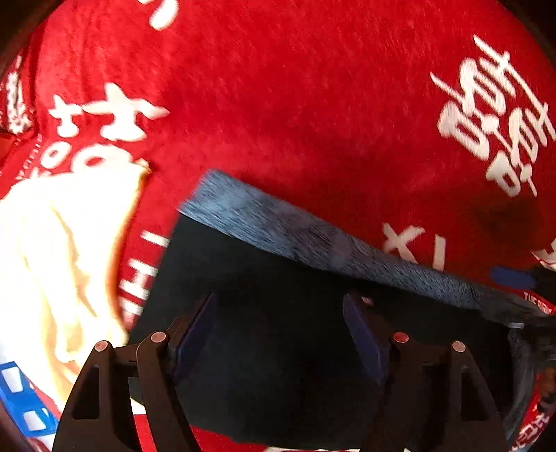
**Could you estimate how far the red blanket at (295, 104) is from the camera? Answer in a sentence.**
The camera is 18.7 cm from the red blanket at (295, 104).

**Which is closer to the camera if you compare the spot at (256, 163) and the spot at (110, 305)? Answer in a sentence.**
The nearer one is the spot at (110, 305).

**Work out how far the spot at (160, 150) is from the camera's viewpoint. Answer in a sentence.**
I'd estimate 21.2 cm.

**What distance separates the spot at (110, 305) from the red blanket at (295, 104)? Tell me briefly.**
Somewhere around 25.3 cm.

**Say the depth of the pants at (278, 347). Tell me briefly.**
Looks like 13.9 cm.

